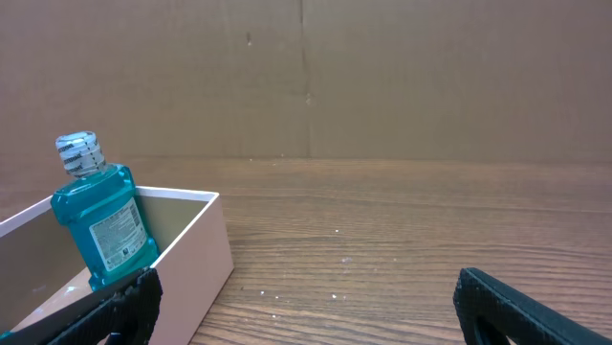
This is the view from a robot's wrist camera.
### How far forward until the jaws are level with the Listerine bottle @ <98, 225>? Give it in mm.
172 mm

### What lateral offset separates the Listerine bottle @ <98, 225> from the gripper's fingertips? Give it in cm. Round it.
20 cm to the left

